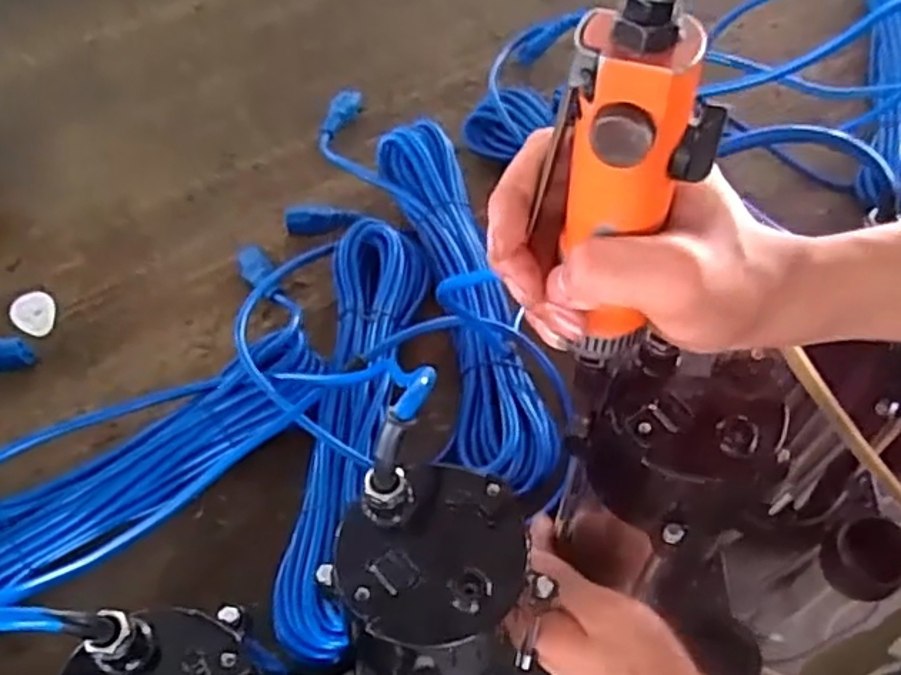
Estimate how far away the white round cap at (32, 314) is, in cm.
68.7
